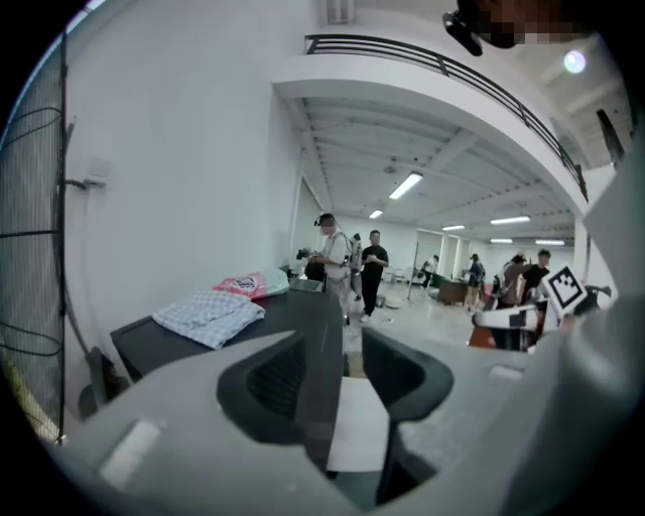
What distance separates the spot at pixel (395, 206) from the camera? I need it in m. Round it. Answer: 4.2
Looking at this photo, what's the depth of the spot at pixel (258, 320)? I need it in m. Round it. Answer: 0.4
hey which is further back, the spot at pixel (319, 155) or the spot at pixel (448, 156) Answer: spot at pixel (319, 155)
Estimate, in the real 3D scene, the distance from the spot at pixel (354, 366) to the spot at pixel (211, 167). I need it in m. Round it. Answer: 2.0
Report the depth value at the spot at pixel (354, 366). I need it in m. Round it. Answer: 1.4
